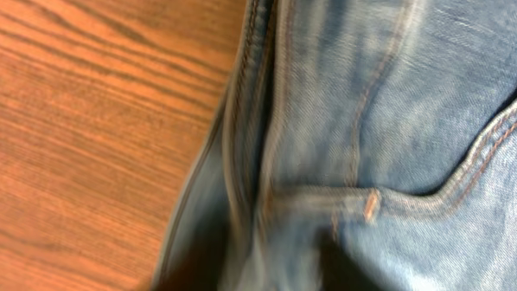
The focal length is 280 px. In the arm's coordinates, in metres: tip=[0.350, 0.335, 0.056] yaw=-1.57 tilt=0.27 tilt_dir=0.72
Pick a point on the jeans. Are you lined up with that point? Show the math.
Jeans: at (375, 153)
Where the gripper would land: (295, 165)
Error right in the image ≈ 0.044 m
Error up in the image ≈ 0.009 m
Image right, in the arm's axes = (cos(yaw), sin(yaw)) = (cos(-1.57), sin(-1.57)) = (0.001, -1.000)
Image up, in the arm's axes = (-sin(yaw), cos(yaw)) = (1.000, 0.001)
Move = error right · image right + error up · image up = 0.044 · (0.001, -1.000) + 0.009 · (1.000, 0.001) = (0.009, -0.044) m
New position = tip + move = (0.350, 0.335) + (0.009, -0.044) = (0.359, 0.291) m
Length of the move = √(0.009² + (-0.044)²) = 0.045 m
Lined up (within 0.02 m)? 0.045 ≥ 0.02, so no
